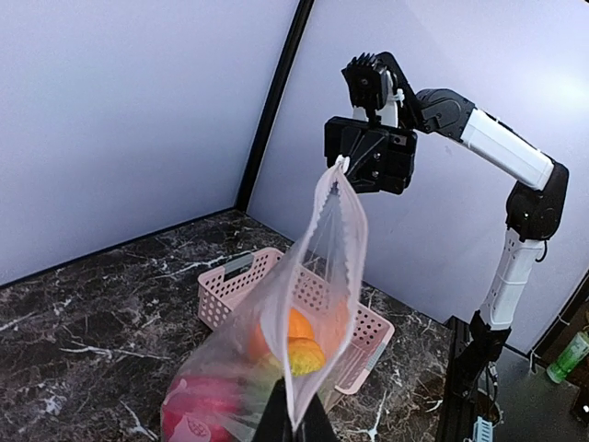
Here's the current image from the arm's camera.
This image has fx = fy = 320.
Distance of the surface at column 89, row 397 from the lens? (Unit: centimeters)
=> 31.0
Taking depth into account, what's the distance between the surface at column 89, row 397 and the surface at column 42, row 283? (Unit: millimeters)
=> 244
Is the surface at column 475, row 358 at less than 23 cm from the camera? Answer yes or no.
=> No
